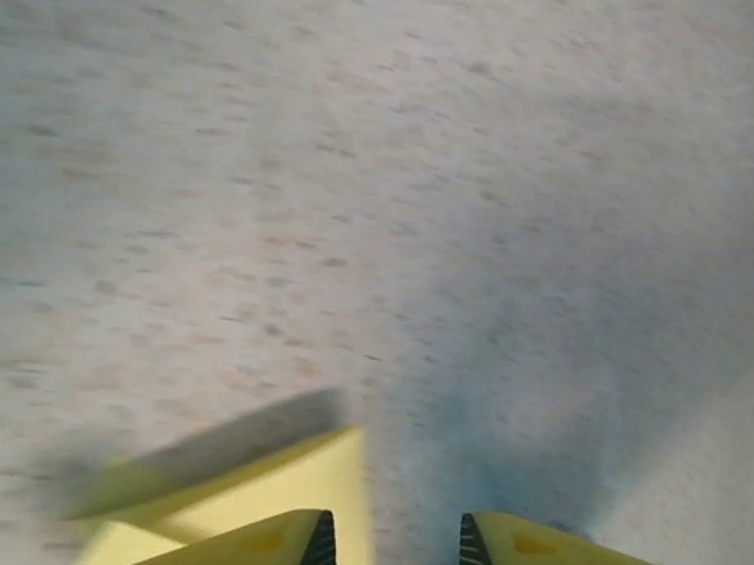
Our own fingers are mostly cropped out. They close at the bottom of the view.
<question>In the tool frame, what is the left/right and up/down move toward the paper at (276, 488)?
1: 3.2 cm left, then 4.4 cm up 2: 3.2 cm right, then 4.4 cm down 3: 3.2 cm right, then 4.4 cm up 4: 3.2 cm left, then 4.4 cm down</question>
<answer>4</answer>
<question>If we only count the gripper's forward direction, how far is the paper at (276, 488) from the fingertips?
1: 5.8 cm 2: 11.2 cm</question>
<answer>1</answer>
